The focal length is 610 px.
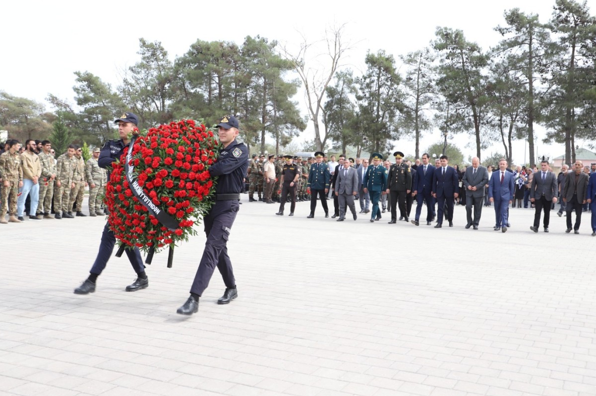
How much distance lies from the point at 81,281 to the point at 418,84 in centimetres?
4661

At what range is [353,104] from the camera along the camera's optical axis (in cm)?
5701

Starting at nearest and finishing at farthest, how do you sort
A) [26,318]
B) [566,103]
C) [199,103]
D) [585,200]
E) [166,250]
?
[26,318], [166,250], [585,200], [566,103], [199,103]

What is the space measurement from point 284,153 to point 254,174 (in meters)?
29.8

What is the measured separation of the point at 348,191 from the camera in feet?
57.3

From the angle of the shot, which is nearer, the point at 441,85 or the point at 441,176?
the point at 441,176

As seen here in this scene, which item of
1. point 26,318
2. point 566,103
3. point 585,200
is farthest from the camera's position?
point 566,103

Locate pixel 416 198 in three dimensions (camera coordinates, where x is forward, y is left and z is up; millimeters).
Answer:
(18038, -3505, 1)

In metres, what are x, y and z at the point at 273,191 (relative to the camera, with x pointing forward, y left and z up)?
(25.77, 1.04, 0.30)

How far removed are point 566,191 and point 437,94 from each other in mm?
34913

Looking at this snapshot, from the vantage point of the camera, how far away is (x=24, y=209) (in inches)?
602

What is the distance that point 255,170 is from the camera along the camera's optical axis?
87.4 feet

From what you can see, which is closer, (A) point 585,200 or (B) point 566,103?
(A) point 585,200

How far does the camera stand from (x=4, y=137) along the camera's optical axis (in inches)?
2067

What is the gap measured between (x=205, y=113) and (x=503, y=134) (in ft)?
74.1

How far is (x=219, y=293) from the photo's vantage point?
6.80 m

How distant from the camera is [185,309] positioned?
18.6ft

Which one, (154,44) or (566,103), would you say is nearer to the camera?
(566,103)

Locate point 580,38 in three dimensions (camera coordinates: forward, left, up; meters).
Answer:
(38.44, -17.96, 10.14)

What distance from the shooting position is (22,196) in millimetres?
14585

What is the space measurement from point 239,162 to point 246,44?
150ft

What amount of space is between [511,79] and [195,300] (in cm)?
4078

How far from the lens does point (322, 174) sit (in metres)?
18.1
